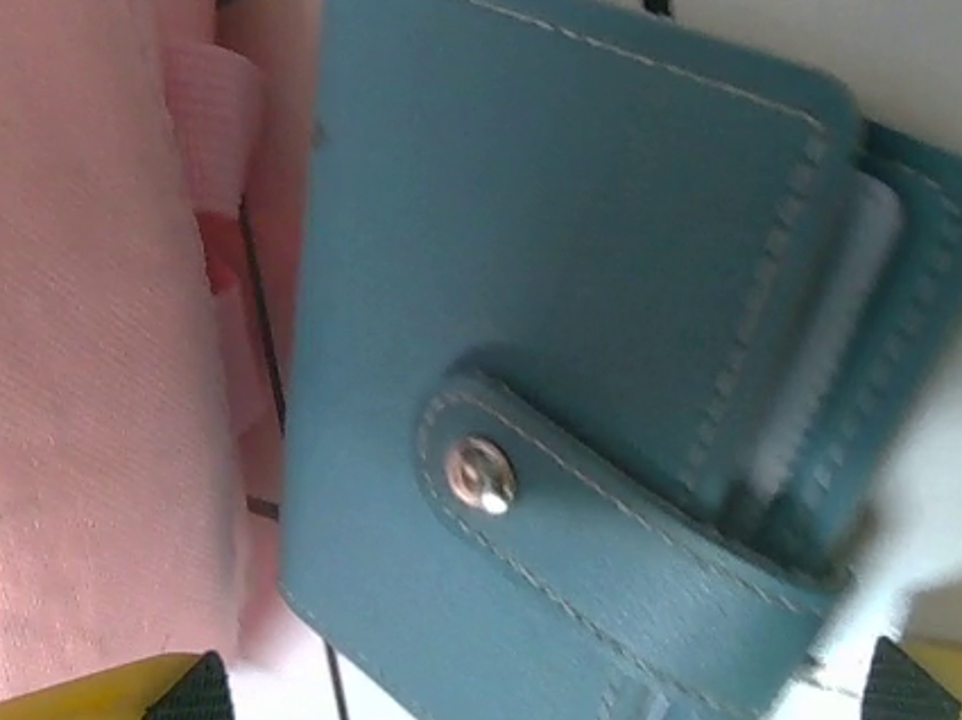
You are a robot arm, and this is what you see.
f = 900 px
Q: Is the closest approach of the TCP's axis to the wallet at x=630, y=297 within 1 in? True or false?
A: False.
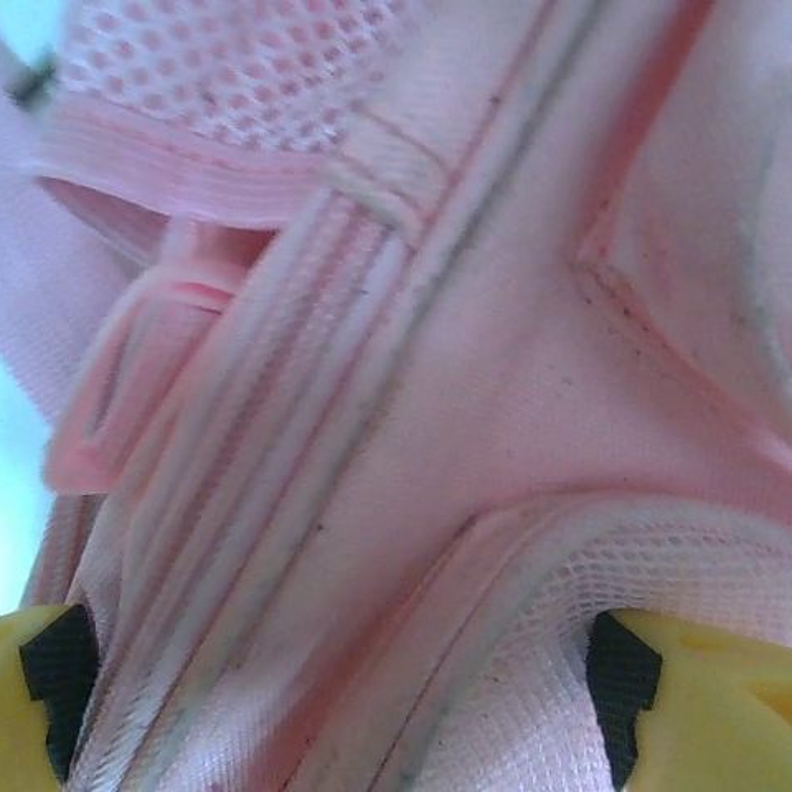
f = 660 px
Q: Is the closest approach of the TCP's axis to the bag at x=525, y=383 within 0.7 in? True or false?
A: False.
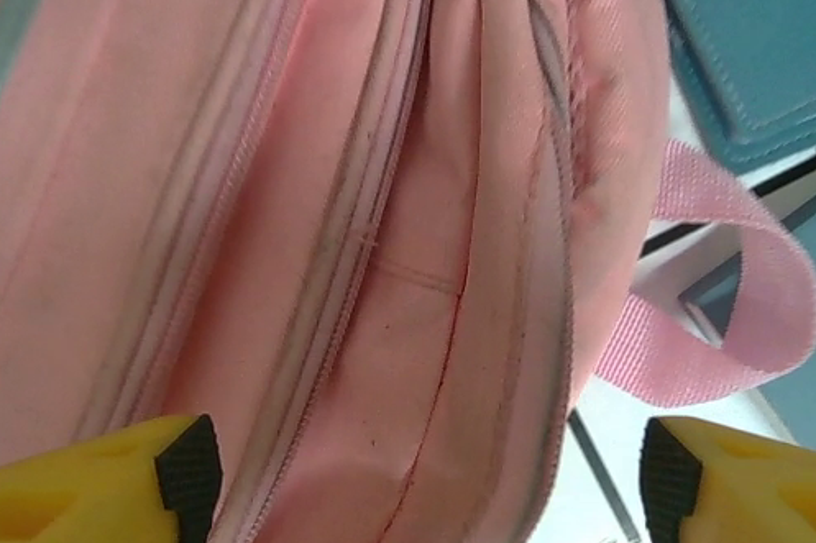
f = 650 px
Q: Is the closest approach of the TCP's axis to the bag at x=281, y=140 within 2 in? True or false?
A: True.
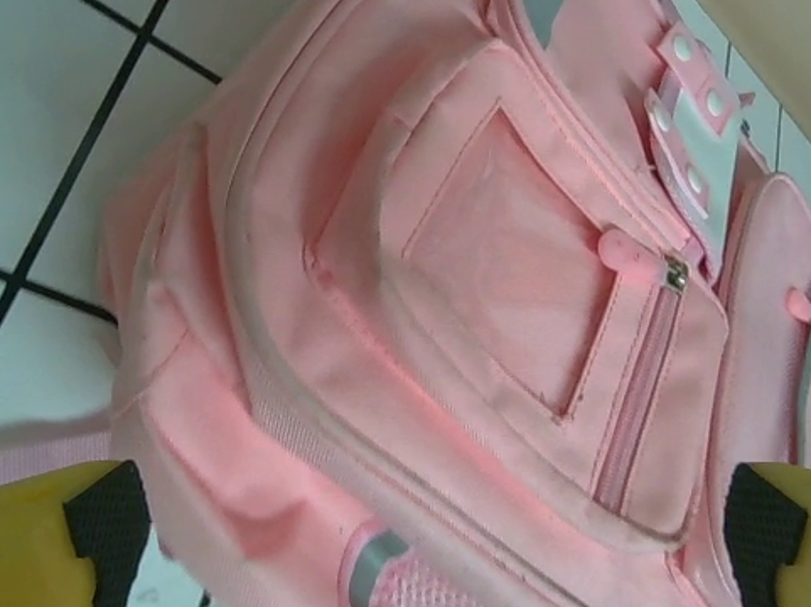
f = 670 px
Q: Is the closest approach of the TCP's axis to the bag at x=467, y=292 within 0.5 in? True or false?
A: False.
